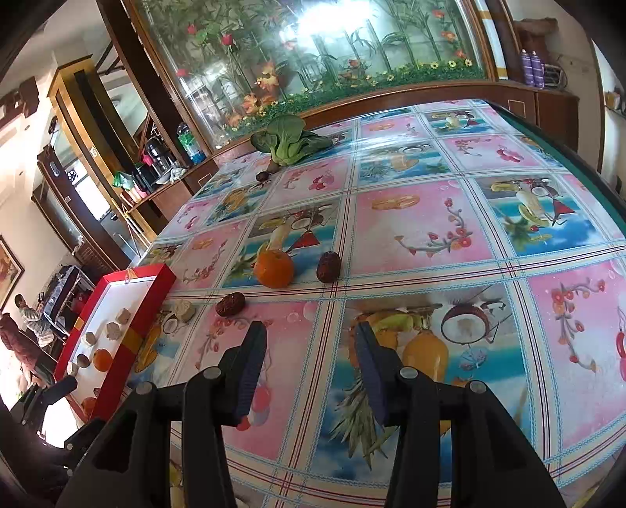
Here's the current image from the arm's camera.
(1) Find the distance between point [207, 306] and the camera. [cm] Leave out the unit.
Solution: 24.3
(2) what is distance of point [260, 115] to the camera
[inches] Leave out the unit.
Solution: 47.0
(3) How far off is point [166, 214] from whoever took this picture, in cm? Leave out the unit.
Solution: 159.2
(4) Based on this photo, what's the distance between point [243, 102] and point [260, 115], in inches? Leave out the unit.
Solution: 5.4
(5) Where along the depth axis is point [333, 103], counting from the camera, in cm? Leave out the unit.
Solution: 107.0
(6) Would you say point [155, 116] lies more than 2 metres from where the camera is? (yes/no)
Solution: no
